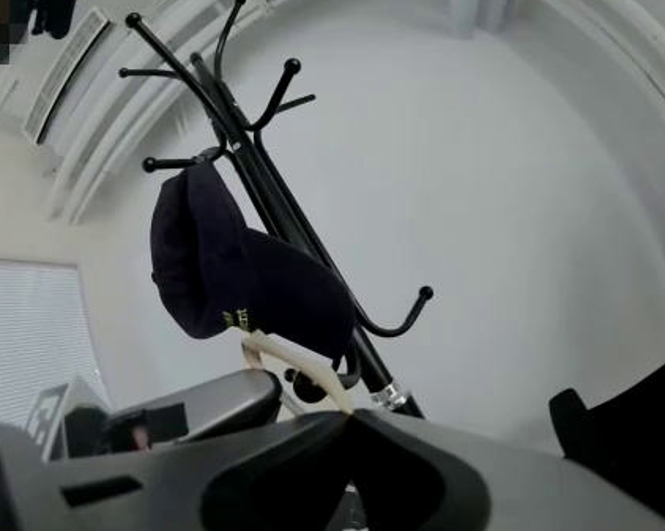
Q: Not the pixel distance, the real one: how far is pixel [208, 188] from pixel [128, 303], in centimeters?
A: around 177.7 centimeters
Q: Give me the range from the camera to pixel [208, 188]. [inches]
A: around 8.8 inches
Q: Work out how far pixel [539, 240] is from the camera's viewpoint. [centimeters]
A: around 68.5 centimeters
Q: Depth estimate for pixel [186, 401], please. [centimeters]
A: around 10.3 centimeters
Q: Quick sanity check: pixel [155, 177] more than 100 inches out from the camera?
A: nope
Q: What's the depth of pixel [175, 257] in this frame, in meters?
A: around 0.212 meters
